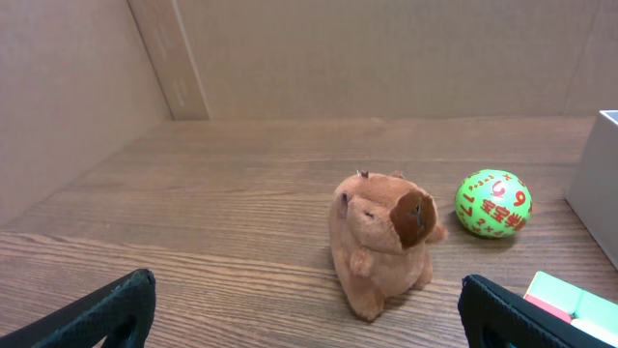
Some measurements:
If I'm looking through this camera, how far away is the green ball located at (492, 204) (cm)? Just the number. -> 27.8
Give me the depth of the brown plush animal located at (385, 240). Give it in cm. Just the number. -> 21.4
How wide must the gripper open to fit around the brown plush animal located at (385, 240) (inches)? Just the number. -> 3.6
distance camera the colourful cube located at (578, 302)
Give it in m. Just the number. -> 0.195
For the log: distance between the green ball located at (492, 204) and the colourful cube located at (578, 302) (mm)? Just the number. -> 99
